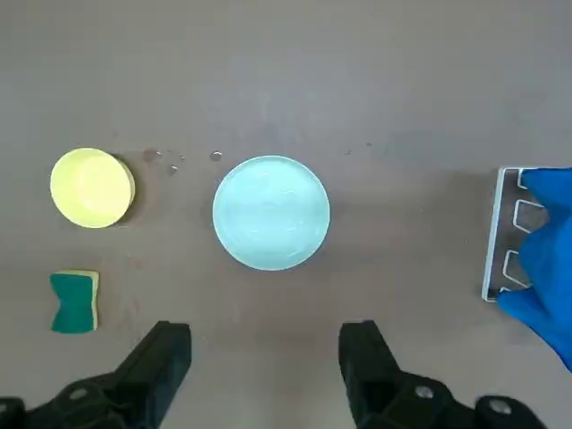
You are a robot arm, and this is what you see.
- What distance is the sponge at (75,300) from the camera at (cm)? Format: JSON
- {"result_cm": 58.9}
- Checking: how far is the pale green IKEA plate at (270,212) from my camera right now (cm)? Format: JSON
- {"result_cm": 56.3}
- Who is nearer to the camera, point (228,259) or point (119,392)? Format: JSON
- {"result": "point (119,392)"}
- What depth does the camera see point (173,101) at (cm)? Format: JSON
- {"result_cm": 53.6}
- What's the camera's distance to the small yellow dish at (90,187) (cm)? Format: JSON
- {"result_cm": 55.1}
